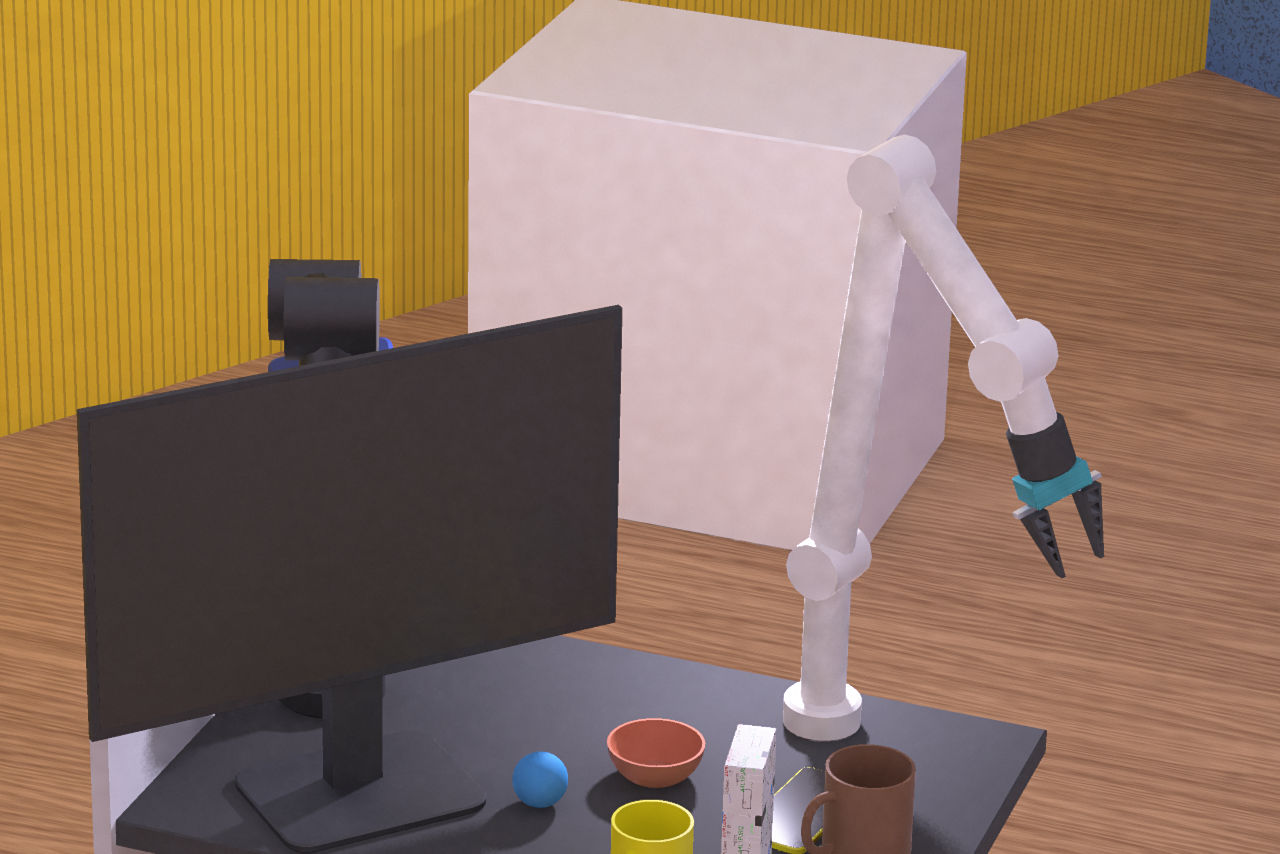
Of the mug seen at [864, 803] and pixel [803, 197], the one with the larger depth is pixel [803, 197].
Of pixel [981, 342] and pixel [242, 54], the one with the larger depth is pixel [242, 54].
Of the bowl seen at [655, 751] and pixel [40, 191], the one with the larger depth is pixel [40, 191].
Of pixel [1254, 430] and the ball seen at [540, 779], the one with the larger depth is pixel [1254, 430].
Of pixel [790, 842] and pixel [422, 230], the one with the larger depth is pixel [422, 230].
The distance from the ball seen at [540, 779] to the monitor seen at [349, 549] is one foot.
